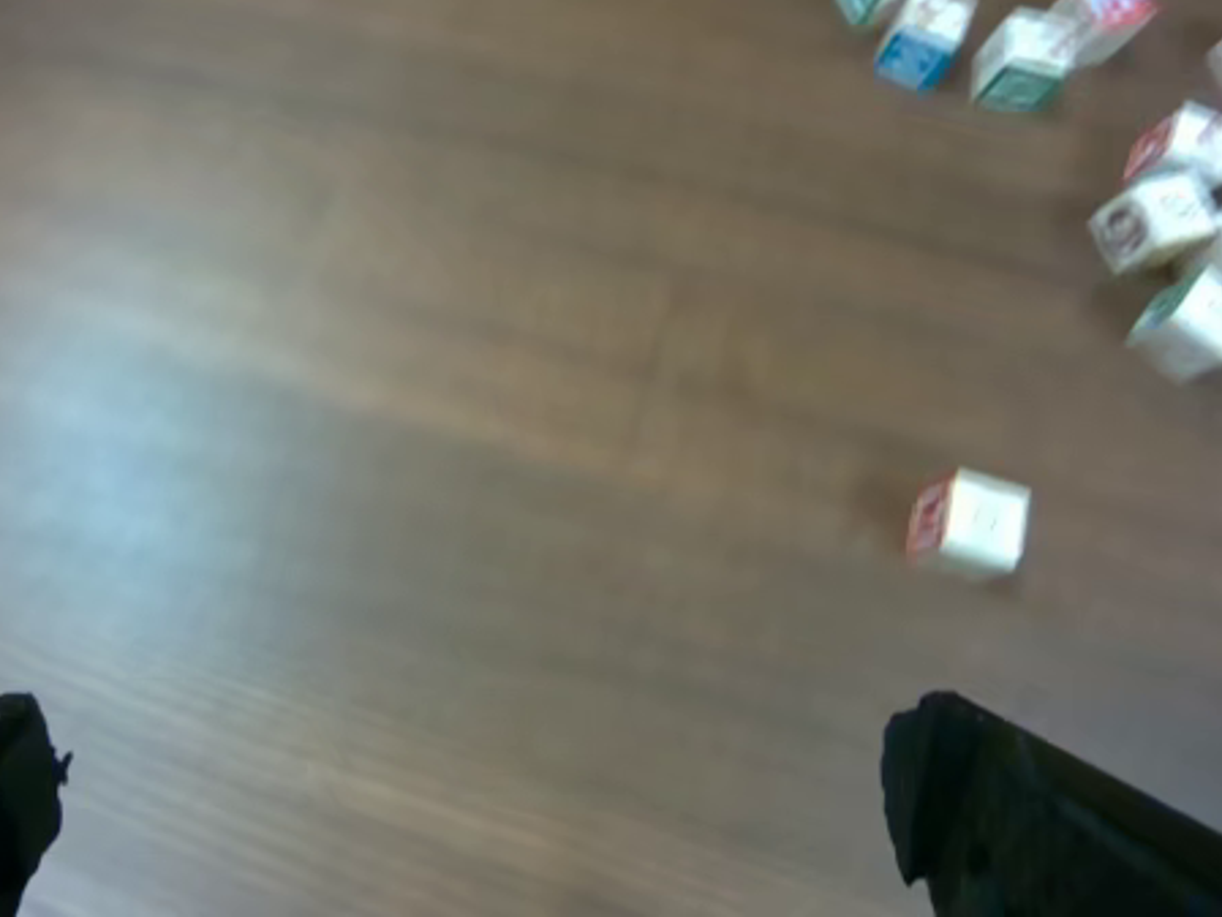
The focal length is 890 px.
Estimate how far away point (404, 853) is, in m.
0.323
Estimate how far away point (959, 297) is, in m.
0.407
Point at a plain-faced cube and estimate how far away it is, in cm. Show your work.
Location: (1155, 221)
Opposite edges: (1135, 182), (1172, 258)
Span in the image = sqrt((1172 - 1135)^2 + (258 - 182)^2) = 85 px
Real span ≈ 3.8 cm
Distance from the camera = focal length * real span / span in the image = 890 * 3.8 / 85 = 39.8 cm
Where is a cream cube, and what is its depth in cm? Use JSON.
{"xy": [1198, 322], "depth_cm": 37.5}
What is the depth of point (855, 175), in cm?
42.5
